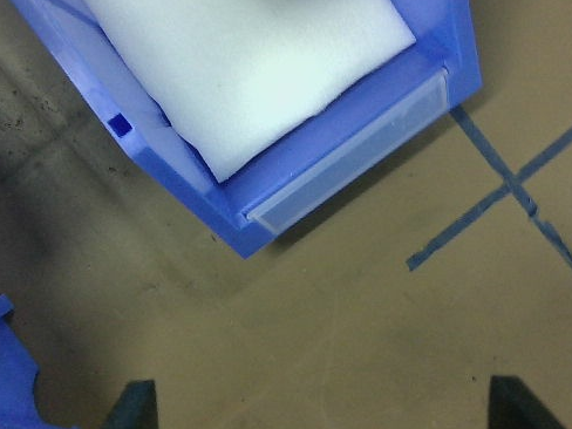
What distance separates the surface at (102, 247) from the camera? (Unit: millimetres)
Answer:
approx. 414 mm
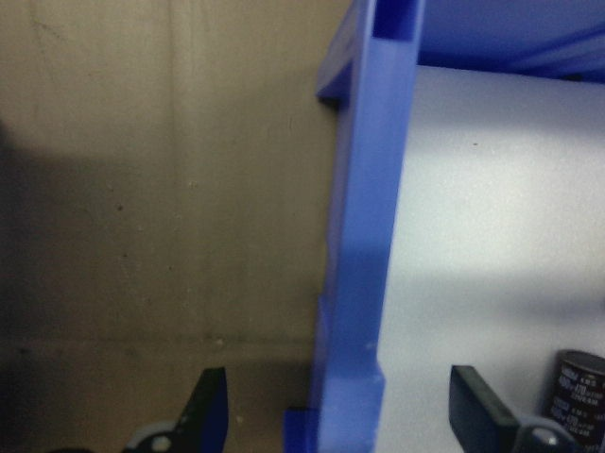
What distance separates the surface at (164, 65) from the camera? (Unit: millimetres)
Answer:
approx. 215 mm
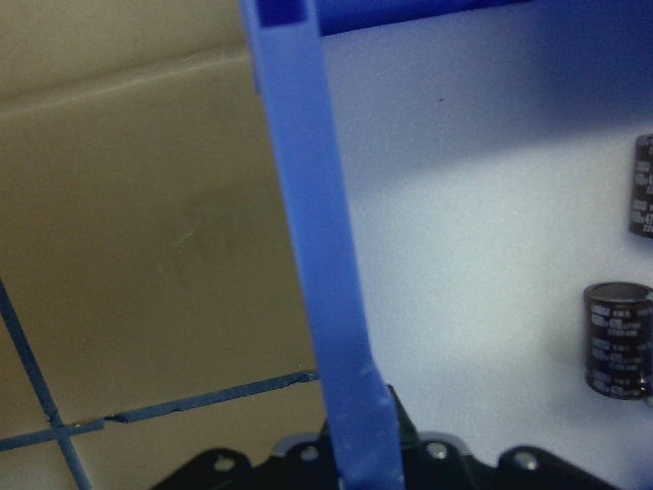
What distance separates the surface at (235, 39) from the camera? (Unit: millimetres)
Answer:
approx. 307 mm
